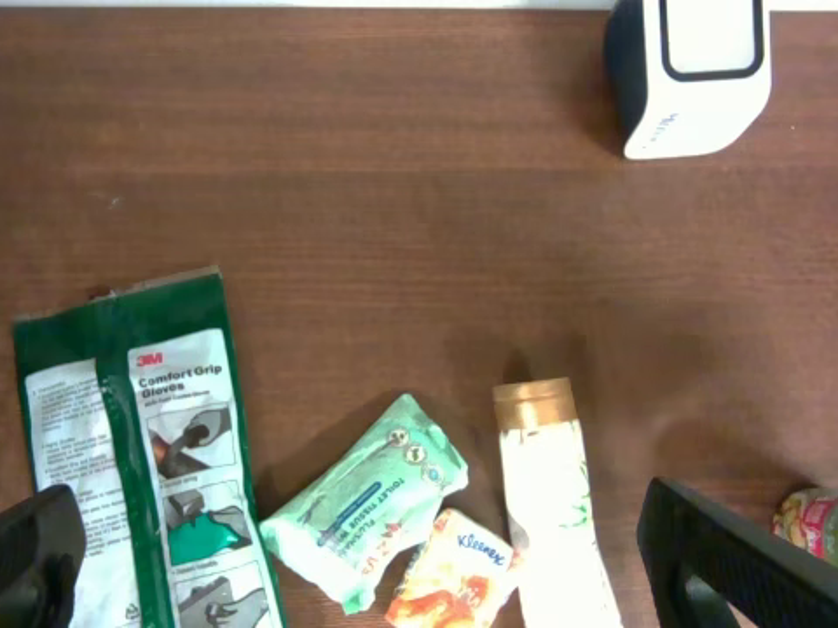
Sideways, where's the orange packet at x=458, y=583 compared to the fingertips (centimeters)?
About 5.4 centimeters to the right, I think.

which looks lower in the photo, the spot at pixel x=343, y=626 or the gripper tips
The spot at pixel x=343, y=626 is lower in the photo.

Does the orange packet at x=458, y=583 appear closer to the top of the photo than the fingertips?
No.

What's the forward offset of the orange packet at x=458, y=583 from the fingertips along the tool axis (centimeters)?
Close to 15.2 centimeters.

